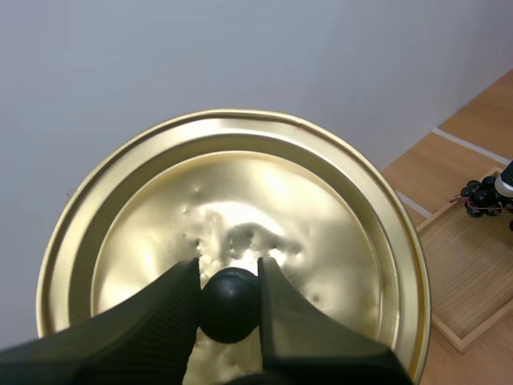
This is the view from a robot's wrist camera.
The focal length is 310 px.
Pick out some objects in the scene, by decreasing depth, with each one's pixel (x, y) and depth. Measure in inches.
wooden tray: [470, 261], 18.1 in
gold metal plate: [223, 188], 6.0 in

